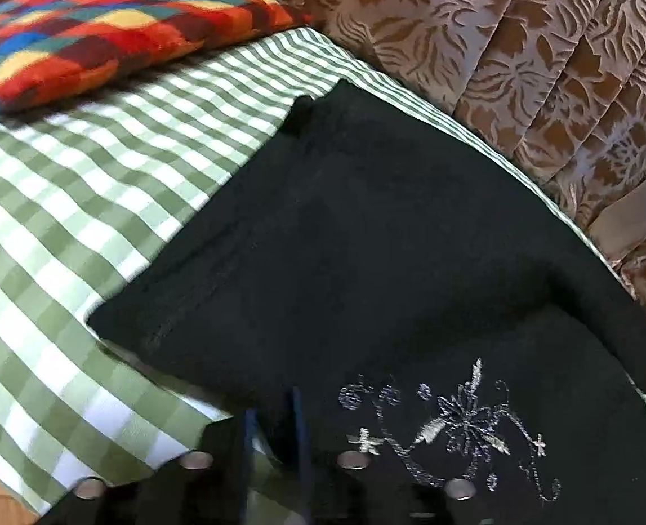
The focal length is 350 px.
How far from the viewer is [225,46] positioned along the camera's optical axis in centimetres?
32.8

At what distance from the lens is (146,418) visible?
106 mm

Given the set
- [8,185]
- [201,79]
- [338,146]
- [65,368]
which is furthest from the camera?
[201,79]

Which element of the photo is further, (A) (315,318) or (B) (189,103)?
(B) (189,103)

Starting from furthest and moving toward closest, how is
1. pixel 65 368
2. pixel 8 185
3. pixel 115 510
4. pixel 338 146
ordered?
pixel 338 146 → pixel 8 185 → pixel 65 368 → pixel 115 510

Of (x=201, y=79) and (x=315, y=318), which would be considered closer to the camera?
(x=315, y=318)

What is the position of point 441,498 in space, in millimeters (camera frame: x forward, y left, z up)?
(62, -29, -52)

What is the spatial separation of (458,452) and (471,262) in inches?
4.83

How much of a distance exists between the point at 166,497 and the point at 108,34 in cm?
30.6

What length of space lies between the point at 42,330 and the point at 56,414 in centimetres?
3.5

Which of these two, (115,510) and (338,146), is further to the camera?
(338,146)

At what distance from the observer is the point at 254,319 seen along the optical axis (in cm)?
13.9

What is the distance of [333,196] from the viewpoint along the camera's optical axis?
20.9 centimetres

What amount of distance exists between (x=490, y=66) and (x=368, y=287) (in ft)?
1.406

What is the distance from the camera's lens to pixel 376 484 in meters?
0.065

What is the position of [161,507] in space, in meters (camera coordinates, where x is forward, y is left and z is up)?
(0.051, 0.031, -0.049)

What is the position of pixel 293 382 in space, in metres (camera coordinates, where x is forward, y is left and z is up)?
(0.128, 0.011, -0.046)

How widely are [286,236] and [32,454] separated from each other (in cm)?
15.4

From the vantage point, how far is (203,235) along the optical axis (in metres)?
0.161

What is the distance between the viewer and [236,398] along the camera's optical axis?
0.117m

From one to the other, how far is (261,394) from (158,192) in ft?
0.392

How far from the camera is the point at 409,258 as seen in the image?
7.83 inches

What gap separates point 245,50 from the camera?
1.116 ft
